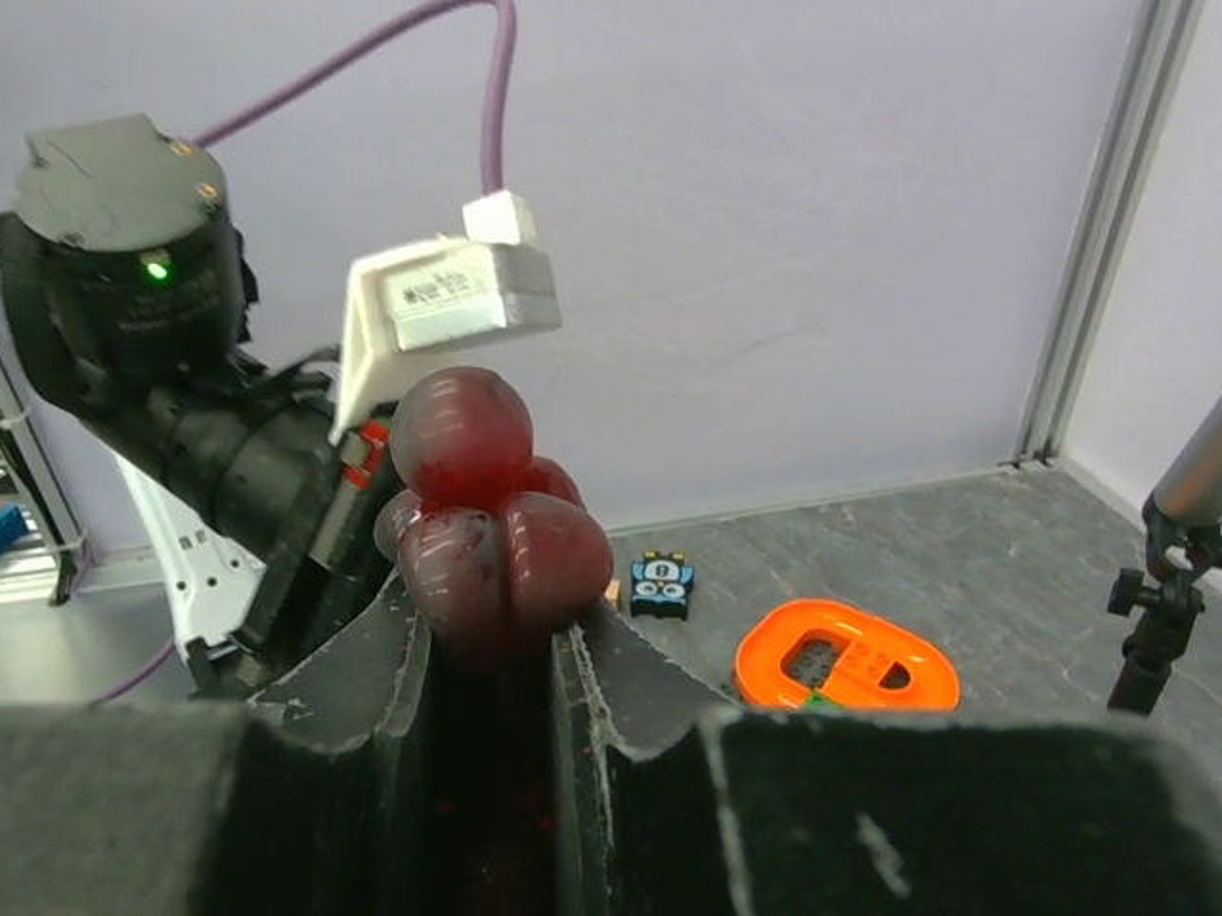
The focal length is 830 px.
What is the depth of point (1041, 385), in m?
0.85
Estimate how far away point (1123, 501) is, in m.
0.77
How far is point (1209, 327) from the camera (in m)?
0.68
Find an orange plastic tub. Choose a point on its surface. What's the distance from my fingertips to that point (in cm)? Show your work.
Where the fingertips would meet: at (497, 555), depth: about 15.0 cm
Orange plastic tub: at (823, 651), depth: about 63.1 cm
Forward = object depth - fingertip depth = 63.1 - 15.0 = 48.1 cm
Right of the fingertips: about 24.4 cm
Down from the fingertips: about 12.8 cm
Distance = sqrt(forward^2 + right^2 + down^2) = sqrt(48.1^2 + 24.4^2 + 12.8^2) = 55.4 cm
